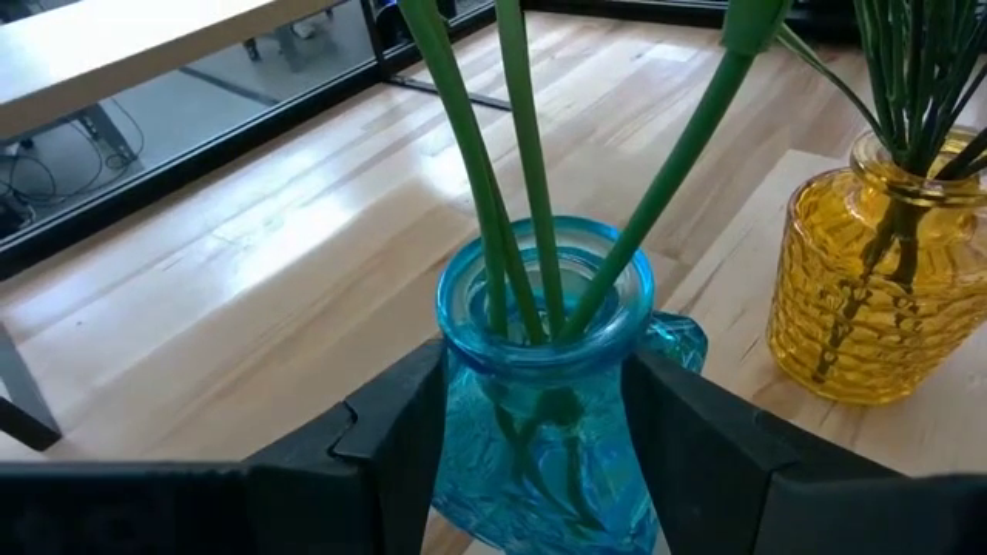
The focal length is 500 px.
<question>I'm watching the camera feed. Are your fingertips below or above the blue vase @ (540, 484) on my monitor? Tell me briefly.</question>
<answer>In the picture, the fingertips are above the blue vase @ (540, 484).</answer>
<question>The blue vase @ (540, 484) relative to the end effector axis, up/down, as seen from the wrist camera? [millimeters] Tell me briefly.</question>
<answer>About 28 mm down.</answer>
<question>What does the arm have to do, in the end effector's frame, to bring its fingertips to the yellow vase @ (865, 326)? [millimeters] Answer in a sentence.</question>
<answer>Move the gripper 124 mm right, 21 mm down and 67 mm forward.</answer>
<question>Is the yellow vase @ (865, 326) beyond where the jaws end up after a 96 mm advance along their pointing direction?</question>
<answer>no</answer>
